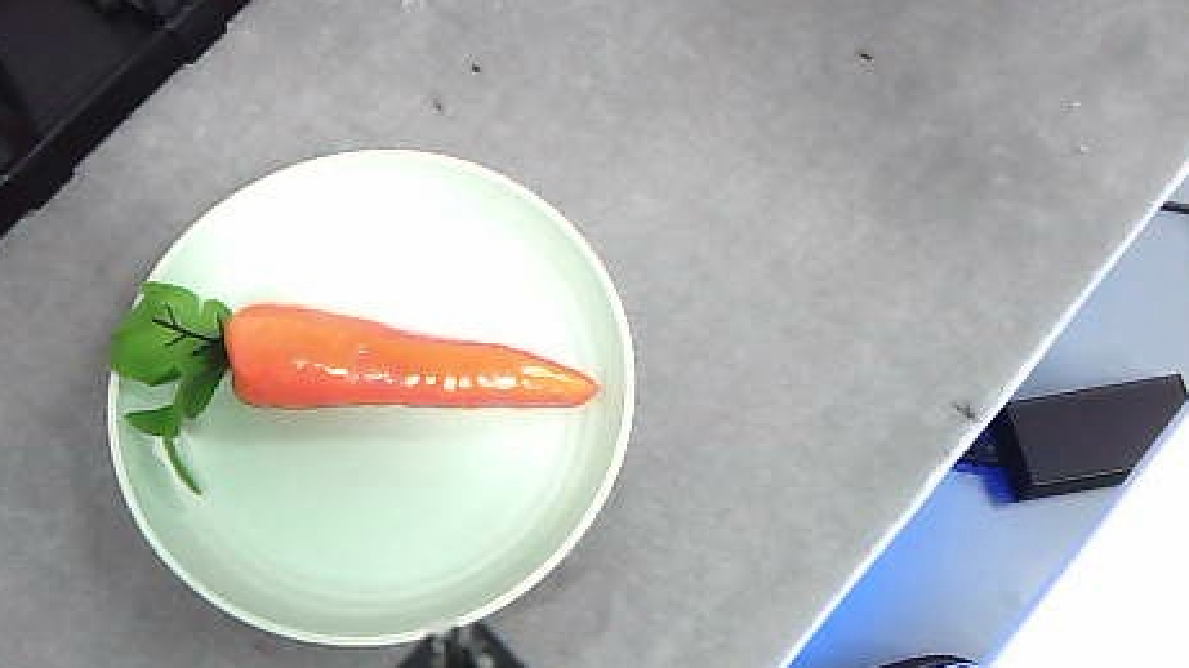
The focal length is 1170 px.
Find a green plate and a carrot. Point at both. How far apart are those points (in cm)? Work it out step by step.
Green plate: pixel (346, 527), depth ≈ 44.6 cm
Carrot: pixel (290, 354), depth ≈ 43.5 cm
Gap in the image plane ≈ 6.8 cm
Depth gap = 44.6 − 43.5 = 1.1 cm
Distance = √(gap in the image plane² + depth gap²) = √(6.8² + 1.1²) = 6.9 cm
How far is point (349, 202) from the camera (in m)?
0.48
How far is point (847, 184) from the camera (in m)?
0.48
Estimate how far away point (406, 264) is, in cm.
47.9
